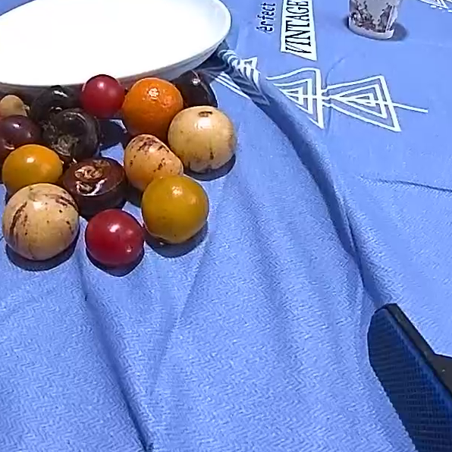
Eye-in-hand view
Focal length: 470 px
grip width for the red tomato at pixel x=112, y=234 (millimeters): 32
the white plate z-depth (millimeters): 471
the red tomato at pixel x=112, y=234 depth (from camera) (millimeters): 239
